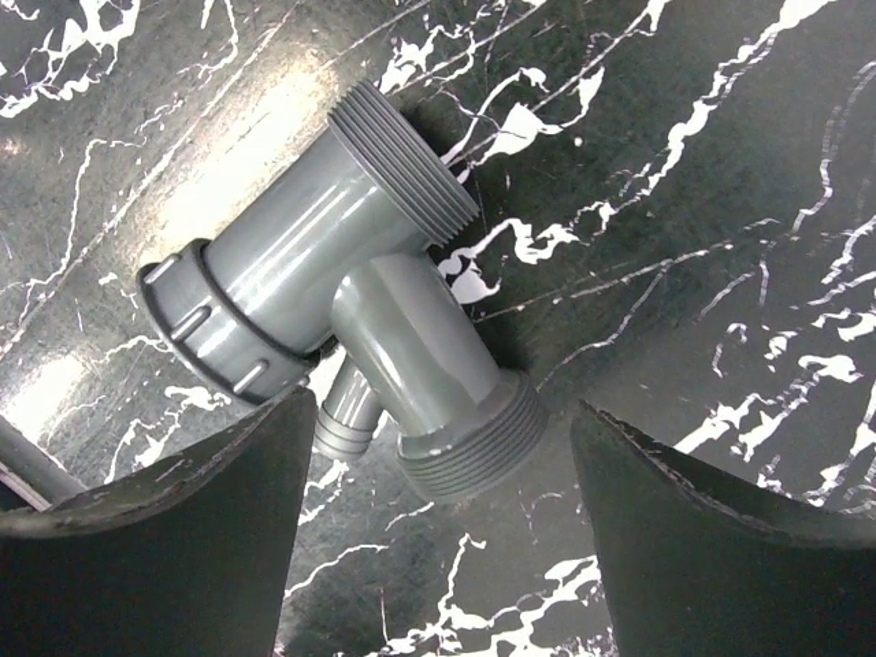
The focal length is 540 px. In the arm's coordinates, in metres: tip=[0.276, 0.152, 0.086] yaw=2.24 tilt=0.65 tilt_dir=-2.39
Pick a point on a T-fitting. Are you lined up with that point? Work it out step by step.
T-fitting: pixel (342, 294)
Going straight down, the gripper lands at: (443, 374)
Gap right in the image ≈ -0.032 m
Gap up in the image ≈ 0.026 m
Image right, in the arm's axes = (cos(yaw), sin(yaw)) = (cos(2.24), sin(2.24)) = (-0.620, 0.784)
Image up, in the arm's axes = (-sin(yaw), cos(yaw)) = (-0.784, -0.620)
Move = gap right × image right + gap up × image up = -0.032 × (-0.620, 0.784) + 0.026 × (-0.784, -0.620) = (-0.001, -0.041) m
Target = tip + move = (0.276, 0.152) + (-0.001, -0.041) = (0.275, 0.111) m
Distance to move = √((-0.001)² + (-0.041)²) = 0.041 m
Lined up (within 0.02 m)? 0.041 ≥ 0.02, so no
